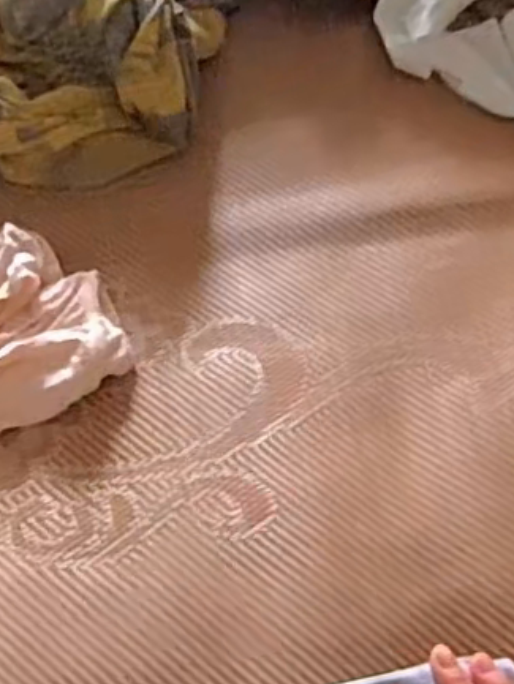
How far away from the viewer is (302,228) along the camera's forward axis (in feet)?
2.573

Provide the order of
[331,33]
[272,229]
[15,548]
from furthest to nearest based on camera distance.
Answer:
1. [331,33]
2. [272,229]
3. [15,548]

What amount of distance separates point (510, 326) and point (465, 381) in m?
0.060

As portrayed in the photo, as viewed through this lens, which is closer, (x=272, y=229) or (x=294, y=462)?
(x=294, y=462)

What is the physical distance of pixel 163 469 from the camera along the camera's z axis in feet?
2.106

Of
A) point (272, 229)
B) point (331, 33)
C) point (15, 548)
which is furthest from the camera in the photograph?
point (331, 33)

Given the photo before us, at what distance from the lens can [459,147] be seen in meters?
0.821

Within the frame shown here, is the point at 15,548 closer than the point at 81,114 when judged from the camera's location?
Yes

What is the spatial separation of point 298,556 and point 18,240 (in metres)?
0.320

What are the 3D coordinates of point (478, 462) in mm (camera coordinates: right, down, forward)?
(148, 82, 663)

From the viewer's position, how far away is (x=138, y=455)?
649 millimetres

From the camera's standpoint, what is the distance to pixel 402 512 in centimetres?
64.0

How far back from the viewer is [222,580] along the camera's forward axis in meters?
0.601

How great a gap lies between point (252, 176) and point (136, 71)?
0.426 ft

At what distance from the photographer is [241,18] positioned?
0.911 meters

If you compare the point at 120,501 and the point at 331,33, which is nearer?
the point at 120,501

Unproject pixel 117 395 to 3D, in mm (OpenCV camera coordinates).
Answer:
(-100, 38, 675)

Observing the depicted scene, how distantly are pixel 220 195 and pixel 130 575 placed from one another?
0.341 metres

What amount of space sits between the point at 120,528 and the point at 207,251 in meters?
0.250

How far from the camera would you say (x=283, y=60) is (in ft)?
2.910

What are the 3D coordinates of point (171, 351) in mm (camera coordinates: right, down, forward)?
(-64, 7, 702)

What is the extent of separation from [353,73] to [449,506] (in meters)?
0.422

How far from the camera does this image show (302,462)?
2.134ft
